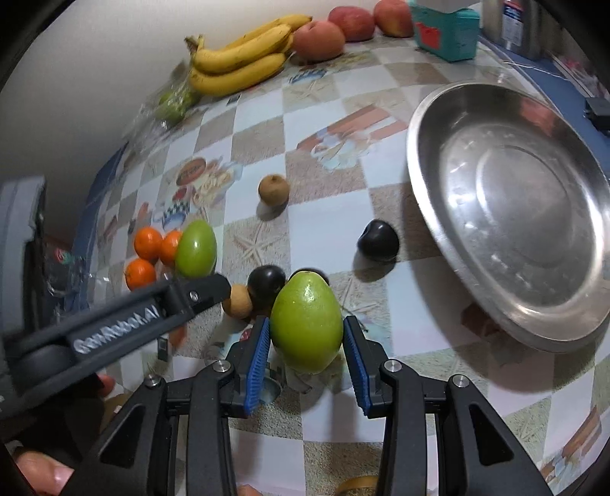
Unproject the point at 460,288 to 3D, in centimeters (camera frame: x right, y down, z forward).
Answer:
(10.2, 1.7, 12.7)

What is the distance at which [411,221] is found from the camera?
0.492 ft

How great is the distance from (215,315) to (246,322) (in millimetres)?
33

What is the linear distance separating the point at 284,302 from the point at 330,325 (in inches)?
0.95

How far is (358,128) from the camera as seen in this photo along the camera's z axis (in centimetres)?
18.4

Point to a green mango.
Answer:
[307,320]

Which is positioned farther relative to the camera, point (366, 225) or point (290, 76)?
point (290, 76)

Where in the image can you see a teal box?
[446,36]

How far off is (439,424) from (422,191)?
0.12 metres

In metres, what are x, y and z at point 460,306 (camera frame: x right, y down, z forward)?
(0.101, 0.029, 0.125)

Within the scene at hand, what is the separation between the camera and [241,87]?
26.4 centimetres

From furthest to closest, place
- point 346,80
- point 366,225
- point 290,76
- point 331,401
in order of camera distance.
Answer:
point 290,76 > point 346,80 > point 366,225 > point 331,401

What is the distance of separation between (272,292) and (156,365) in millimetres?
171

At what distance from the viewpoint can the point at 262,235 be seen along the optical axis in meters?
0.19

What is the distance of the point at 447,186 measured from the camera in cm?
14.2

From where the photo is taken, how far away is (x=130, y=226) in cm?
28.3

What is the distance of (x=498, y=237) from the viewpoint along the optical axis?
12.3 centimetres

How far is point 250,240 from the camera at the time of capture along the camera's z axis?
19.3 cm

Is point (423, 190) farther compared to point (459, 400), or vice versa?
point (423, 190)

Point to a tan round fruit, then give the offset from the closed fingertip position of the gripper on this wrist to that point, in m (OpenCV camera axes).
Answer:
(238,301), offset (-0.047, -0.009, 0.029)

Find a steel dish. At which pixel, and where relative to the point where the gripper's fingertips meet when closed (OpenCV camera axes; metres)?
[415, 160], offset (0.070, -0.101, -0.003)
